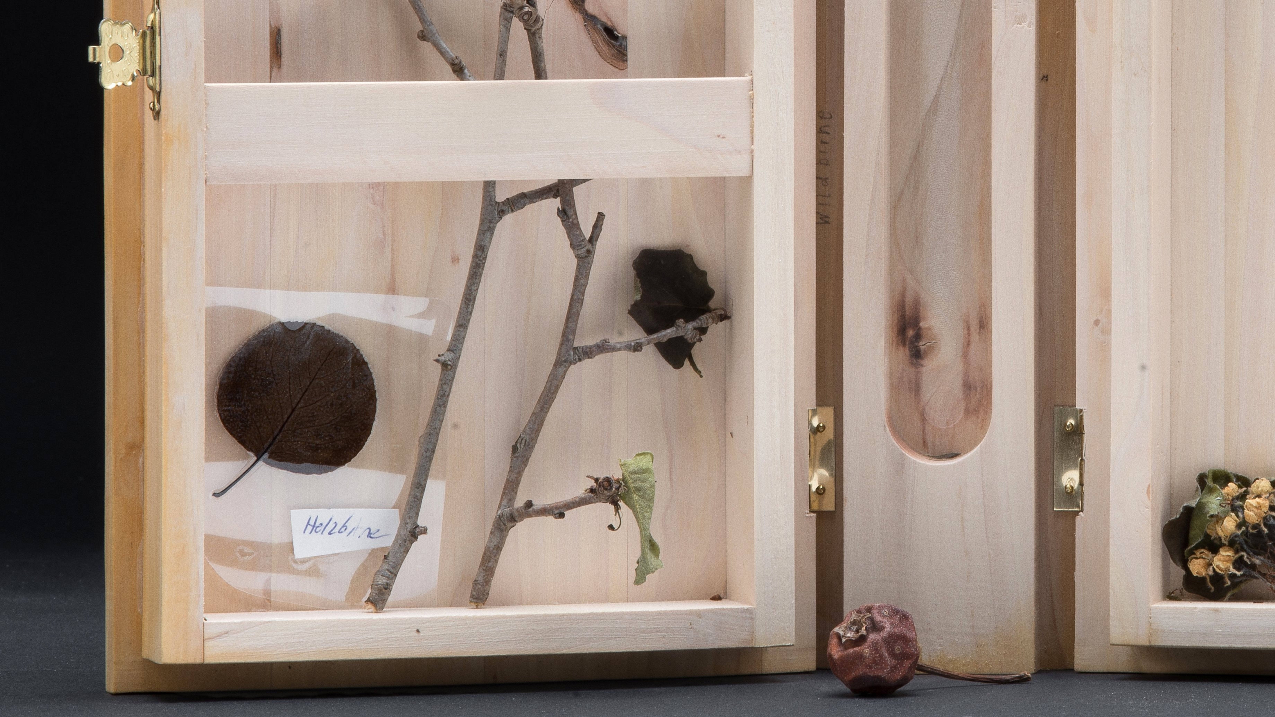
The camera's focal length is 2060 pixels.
**Teleop here, how wide is the wooden base rail @ (476, 630) so I can set the jaws in centimetres? Number only.**
1.3

**narrower than 5 cm, the wooden crossbar slat? Write 1 for yes and 0 for no.**
1

**how long is the wooden base rail @ (476, 630)
(in centimetres) Number only.**
16.3

**What is the length of the wooden crossbar slat at its widest or tallest, whichever is longer in centimetres? Number only.**
16.0

